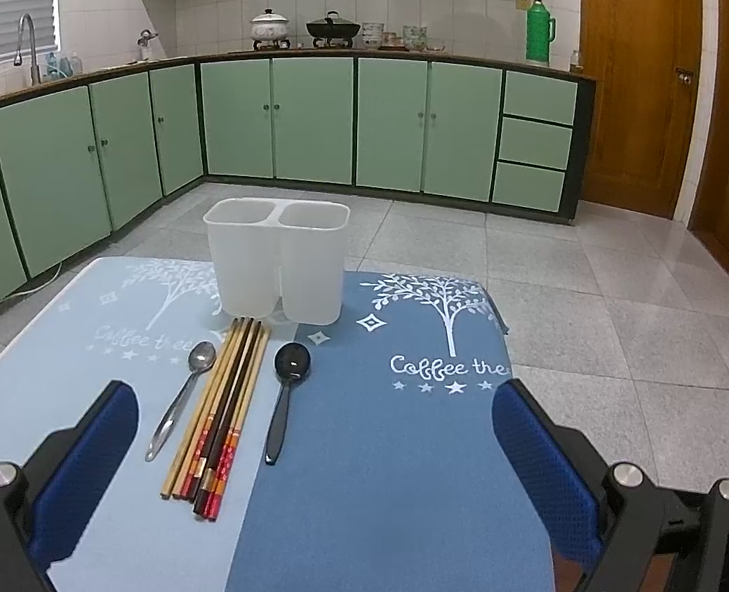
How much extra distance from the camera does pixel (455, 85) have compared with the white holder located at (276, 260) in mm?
About 1392mm
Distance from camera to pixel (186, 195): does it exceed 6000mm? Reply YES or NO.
NO
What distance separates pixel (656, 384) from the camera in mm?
About 1101mm
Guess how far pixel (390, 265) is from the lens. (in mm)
About 1656mm
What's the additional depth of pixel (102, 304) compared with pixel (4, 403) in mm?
About 162mm
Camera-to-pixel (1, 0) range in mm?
About 1093mm
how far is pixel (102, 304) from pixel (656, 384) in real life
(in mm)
About 1426mm
